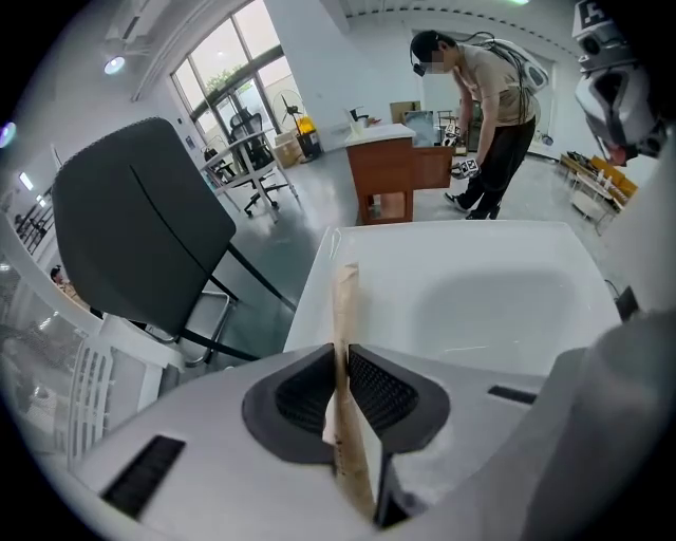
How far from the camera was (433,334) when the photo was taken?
0.394 ft

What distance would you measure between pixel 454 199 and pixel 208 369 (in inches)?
85.08

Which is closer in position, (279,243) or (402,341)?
(402,341)

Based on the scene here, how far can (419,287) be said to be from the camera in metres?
0.15

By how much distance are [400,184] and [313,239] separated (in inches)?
27.49

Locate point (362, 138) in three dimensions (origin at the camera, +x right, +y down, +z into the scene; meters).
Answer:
(0.121, -0.725, 0.754)

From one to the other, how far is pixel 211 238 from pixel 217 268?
1064mm

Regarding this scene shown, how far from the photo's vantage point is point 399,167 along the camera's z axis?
2.826 feet

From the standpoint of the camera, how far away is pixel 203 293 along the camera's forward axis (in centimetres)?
100.9

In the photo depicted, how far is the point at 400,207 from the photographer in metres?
1.28

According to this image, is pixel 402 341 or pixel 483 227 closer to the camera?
pixel 402 341

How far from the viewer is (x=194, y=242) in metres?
0.32

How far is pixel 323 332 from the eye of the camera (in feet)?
0.46

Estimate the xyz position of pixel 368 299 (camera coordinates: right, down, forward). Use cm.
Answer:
(2.6, 3.2, 15.4)

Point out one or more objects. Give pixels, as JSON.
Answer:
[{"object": "basin", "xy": [506, 312]}]

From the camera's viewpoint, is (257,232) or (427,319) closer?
(427,319)

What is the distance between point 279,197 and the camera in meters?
1.84
